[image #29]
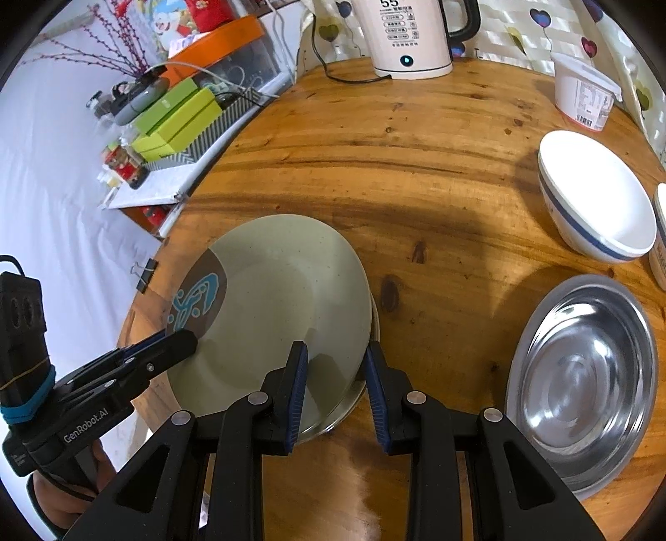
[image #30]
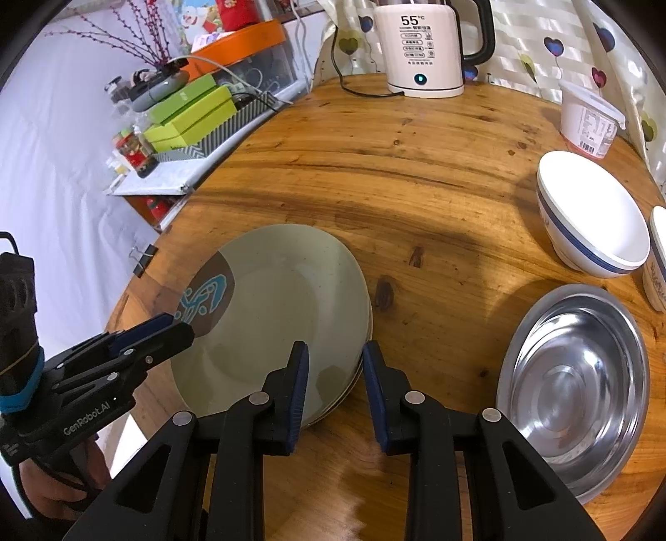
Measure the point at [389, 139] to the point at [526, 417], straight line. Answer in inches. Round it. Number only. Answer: 12
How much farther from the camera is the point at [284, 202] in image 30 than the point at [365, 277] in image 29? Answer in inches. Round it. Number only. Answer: 5
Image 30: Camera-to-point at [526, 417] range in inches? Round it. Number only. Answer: 4
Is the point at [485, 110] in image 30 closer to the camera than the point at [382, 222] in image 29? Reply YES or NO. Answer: NO
